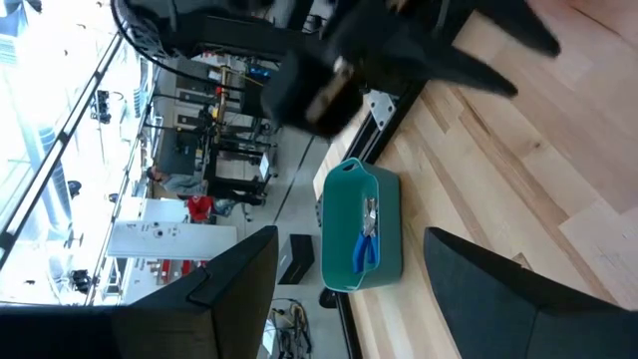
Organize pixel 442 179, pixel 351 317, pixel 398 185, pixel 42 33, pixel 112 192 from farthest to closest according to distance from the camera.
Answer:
pixel 112 192
pixel 42 33
pixel 351 317
pixel 398 185
pixel 442 179

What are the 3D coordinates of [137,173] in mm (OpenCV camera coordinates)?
(-2715, -141, 4714)

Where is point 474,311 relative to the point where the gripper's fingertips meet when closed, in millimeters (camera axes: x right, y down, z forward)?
(26, 12, -33)

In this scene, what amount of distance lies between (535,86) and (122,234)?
17.553ft

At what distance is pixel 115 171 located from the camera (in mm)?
4457

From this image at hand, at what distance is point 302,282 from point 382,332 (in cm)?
275.7

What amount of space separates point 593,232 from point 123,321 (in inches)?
13.42

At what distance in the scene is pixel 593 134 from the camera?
0.903 feet

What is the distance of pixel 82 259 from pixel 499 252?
506.4 centimetres

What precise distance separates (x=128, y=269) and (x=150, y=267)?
0.289 m

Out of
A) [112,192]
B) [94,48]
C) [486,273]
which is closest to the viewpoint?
[486,273]

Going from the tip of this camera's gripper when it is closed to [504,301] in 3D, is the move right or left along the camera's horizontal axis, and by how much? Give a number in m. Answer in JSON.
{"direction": "right", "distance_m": 0.027}

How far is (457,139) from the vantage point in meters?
0.419

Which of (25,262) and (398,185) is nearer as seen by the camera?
(398,185)

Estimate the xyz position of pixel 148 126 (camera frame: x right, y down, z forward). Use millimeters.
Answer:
(-2504, -814, 4624)

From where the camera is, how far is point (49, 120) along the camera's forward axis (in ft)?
10.868

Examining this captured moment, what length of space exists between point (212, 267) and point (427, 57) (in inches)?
5.24

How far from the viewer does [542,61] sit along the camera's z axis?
0.325 meters

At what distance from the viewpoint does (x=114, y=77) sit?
429.9 centimetres

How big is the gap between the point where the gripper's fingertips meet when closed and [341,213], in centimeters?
49.2

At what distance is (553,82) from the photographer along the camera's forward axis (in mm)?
312

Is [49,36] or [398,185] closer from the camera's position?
[398,185]

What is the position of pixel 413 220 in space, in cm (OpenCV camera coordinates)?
(13.7, 5.7, 48.3)

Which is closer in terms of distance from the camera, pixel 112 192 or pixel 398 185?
pixel 398 185

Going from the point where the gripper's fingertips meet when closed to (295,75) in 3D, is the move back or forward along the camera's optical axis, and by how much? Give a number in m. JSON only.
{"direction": "forward", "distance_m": 0.072}

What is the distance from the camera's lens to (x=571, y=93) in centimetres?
29.5

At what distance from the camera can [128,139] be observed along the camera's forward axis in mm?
4558
